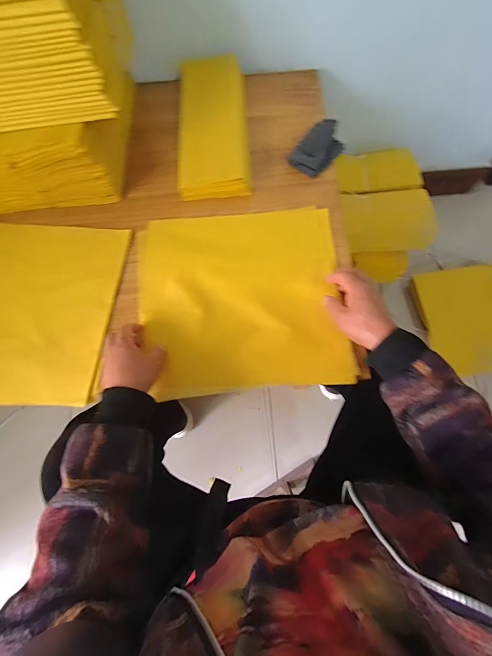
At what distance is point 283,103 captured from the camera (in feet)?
1.951

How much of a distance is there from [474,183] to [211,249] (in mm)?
1086

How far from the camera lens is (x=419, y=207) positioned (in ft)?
2.327

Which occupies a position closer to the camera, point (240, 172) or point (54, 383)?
point (54, 383)

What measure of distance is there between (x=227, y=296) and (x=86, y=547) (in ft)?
1.062

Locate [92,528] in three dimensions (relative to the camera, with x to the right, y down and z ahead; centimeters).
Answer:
(-13.8, 18.1, 28.5)

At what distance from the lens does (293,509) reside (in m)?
0.352

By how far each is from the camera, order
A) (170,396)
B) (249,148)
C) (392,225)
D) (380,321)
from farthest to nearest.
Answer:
(392,225) > (249,148) > (170,396) > (380,321)

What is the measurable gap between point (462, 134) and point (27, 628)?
1.388m

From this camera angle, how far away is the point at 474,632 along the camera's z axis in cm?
13.9

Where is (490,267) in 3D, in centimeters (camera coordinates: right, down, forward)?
(71.5, -18.0, 83.3)

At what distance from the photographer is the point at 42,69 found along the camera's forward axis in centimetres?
39.5

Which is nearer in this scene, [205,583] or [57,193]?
[205,583]

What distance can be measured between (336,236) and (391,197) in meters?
0.351

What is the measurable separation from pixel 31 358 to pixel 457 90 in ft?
4.347

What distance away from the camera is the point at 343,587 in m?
0.230

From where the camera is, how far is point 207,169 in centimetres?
49.1

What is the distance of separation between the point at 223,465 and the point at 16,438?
64.4 cm

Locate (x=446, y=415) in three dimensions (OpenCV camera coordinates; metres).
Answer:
(0.215, 0.092, 0.313)

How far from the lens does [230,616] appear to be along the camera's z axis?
0.230 m

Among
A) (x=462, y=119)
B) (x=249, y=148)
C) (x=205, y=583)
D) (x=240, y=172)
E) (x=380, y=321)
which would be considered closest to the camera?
(x=205, y=583)

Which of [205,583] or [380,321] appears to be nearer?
[205,583]

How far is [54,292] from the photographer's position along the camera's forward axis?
501 millimetres
